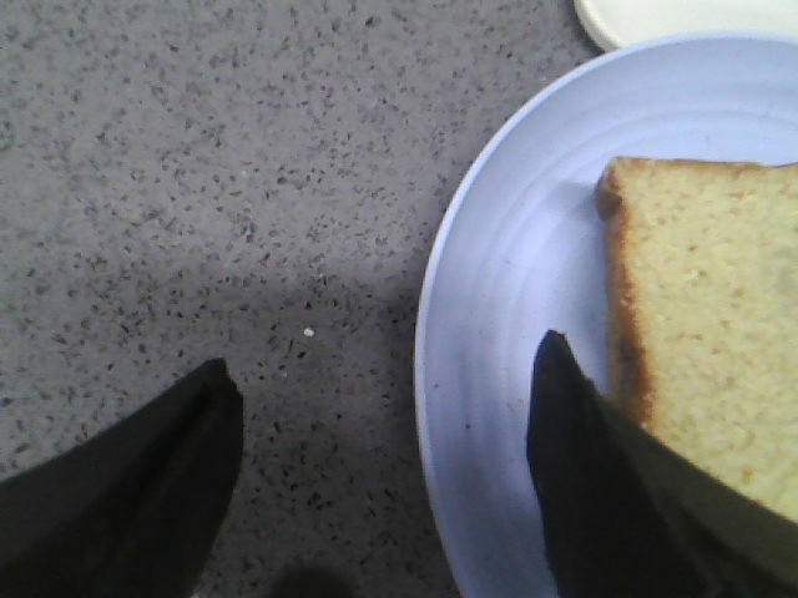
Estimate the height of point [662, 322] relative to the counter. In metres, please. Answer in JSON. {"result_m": 0.025}
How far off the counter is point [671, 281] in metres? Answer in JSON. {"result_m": 0.025}
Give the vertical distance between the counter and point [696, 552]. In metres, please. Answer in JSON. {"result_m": 0.108}
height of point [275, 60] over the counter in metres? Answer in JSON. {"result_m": 0.000}
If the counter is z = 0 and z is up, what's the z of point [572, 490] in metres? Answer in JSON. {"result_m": 0.079}
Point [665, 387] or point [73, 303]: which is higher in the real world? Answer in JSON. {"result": "point [665, 387]"}
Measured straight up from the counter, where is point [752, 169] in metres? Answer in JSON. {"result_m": 0.025}
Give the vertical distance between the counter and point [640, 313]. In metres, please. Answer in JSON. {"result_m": 0.024}
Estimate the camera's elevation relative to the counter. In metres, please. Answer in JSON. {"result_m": 0.178}
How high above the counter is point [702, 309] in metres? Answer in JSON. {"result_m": 0.025}
